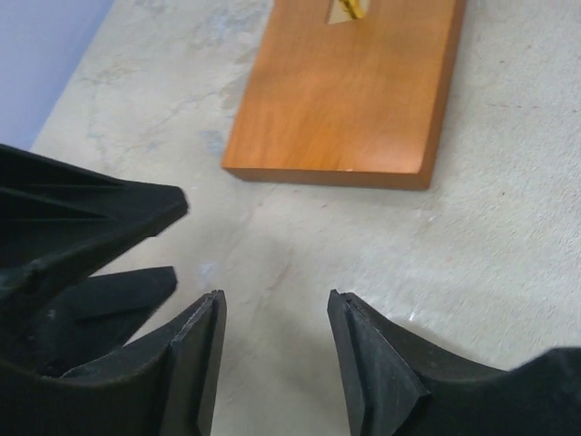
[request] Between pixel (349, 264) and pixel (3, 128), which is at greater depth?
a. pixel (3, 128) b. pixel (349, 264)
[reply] a
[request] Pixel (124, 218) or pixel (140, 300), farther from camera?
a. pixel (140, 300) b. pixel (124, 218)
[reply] a
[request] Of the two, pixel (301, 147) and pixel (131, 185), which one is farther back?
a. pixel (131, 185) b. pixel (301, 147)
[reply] b
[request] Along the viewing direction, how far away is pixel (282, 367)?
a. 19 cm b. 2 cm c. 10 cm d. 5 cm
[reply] a
